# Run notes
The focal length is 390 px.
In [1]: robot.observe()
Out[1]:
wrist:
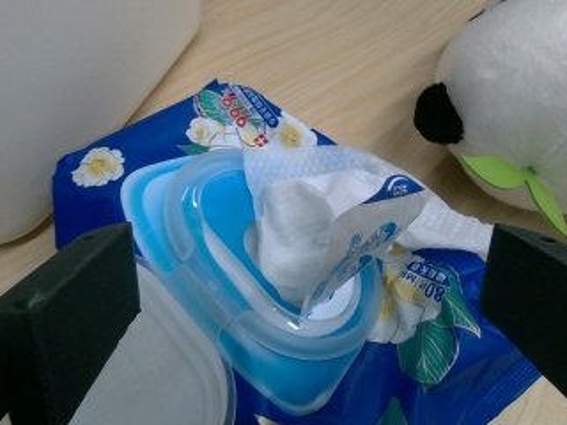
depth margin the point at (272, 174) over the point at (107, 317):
9.8 centimeters
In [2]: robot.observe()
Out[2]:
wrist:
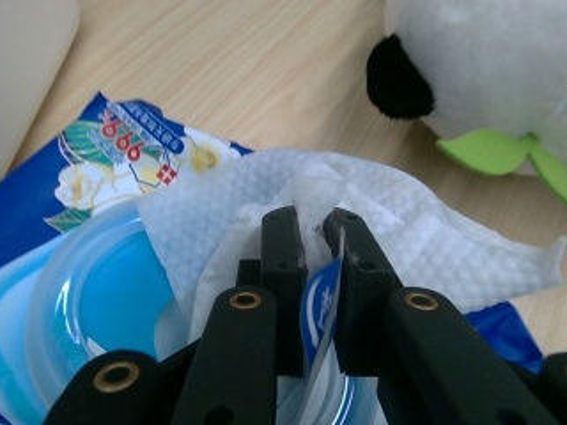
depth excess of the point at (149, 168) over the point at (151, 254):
2.9 centimeters
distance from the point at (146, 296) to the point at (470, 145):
11.6 centimeters
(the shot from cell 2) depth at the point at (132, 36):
24.5 centimeters
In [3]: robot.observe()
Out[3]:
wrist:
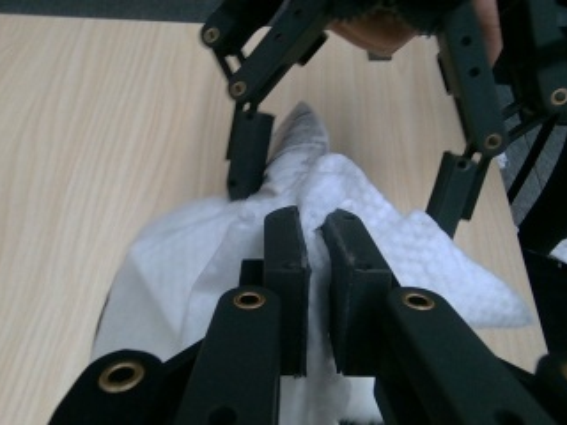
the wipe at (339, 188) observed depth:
10.4 centimeters
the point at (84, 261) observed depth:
24.6 centimeters
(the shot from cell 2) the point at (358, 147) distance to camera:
20.4 centimeters
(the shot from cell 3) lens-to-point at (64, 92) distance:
31.8 centimeters
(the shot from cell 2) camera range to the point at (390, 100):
15.3 centimeters
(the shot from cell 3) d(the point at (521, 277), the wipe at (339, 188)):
21.0 centimeters
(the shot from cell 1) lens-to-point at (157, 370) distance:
12.5 centimeters
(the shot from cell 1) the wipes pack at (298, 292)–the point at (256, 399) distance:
4.0 centimeters
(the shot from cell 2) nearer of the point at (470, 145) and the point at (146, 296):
the point at (146, 296)
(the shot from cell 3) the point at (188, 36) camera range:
35.7 centimeters
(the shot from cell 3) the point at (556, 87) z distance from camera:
13.9 centimeters
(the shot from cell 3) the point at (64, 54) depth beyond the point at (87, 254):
9.2 centimeters
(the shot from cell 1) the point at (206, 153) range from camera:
17.3 centimeters
